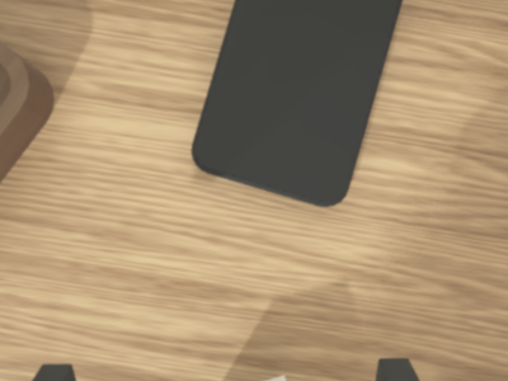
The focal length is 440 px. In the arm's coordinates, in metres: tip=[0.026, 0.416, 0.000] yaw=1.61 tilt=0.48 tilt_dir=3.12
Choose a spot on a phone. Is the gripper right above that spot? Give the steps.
Phone: pixel (299, 76)
Spot straight below the gripper: (230, 329)
Gap right in the picture ≈ 0.030 m
Gap up in the picture ≈ 0.107 m
Picture right, in the arm's axes = (cos(yaw), sin(yaw)) = (cos(1.61), sin(1.61)) = (-0.039, 0.999)
Picture up, in the arm's axes = (-sin(yaw), cos(yaw)) = (-0.999, -0.039)
Move = gap right × picture right + gap up × picture up = 0.030 × (-0.039, 0.999) + 0.107 × (-0.999, -0.039) = (-0.108, 0.026) m
New position = tip + move = (0.026, 0.416) + (-0.108, 0.026) = (-0.082, 0.442) m
Distance to move = √((-0.108)² + 0.026²) = 0.111 m
Lined up (within 0.02 m)? 0.111 ≥ 0.02, so no
